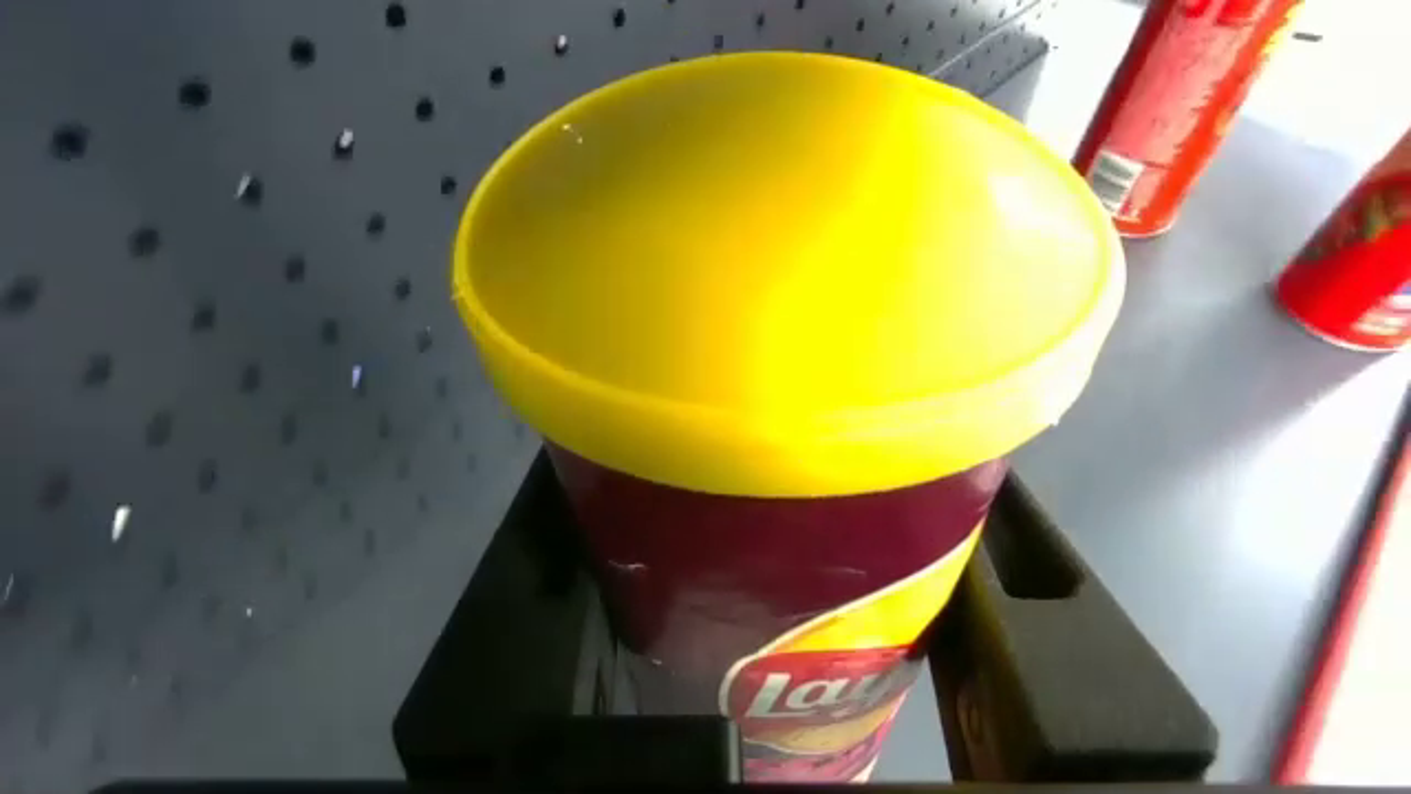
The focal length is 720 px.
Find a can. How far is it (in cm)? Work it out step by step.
Pixel: (1202, 43)
Edge pixels: (1121, 65), (1226, 126)
Size in the image = sqrt((1226 - 1121)**2 + (126 - 65)**2) = 121 px
True size ~ 5.9 cm
Depth = focal length * true size / size in the image = 720 * 5.9 / 121 = 35.1 cm
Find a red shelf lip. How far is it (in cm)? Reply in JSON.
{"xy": [1326, 673], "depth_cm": 26.0}
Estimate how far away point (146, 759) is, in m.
0.242
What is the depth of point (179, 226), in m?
0.172
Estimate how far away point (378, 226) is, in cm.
21.0
